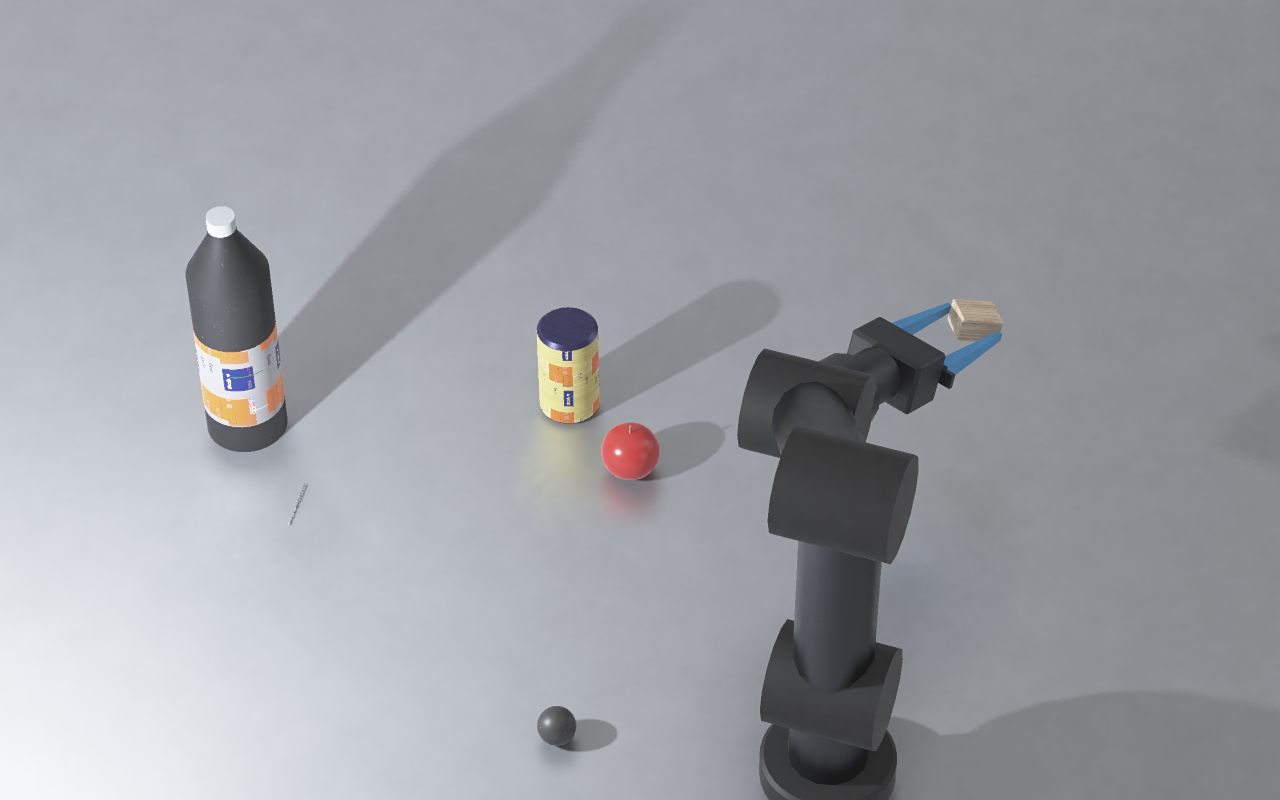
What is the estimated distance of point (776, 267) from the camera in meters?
3.987

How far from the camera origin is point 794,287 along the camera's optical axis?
13.007 ft

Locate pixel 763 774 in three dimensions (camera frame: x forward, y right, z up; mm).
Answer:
(3450, 122, -370)

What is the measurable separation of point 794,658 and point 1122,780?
1.258 feet

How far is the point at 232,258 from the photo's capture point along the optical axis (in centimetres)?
361.6

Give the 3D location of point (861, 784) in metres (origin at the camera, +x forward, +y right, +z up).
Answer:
(3.433, 0.218, -0.378)

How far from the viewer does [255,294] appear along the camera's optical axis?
364.0 cm

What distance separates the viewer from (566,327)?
147.70 inches

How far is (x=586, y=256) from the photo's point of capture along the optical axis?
4003 millimetres

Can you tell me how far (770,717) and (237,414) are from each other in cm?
73.8

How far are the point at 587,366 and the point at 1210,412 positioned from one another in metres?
0.686

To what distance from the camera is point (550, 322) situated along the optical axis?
3.757 metres

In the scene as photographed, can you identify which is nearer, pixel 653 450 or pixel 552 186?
pixel 653 450

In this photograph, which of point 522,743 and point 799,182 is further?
point 799,182

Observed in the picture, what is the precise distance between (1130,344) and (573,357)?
0.639 metres

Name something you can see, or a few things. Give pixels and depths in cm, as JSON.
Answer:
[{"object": "bottle", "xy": [236, 337], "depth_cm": 366.9}, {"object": "can", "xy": [568, 365], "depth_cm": 374.9}]

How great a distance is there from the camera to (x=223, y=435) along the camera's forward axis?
378.5cm

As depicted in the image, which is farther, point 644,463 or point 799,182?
point 799,182
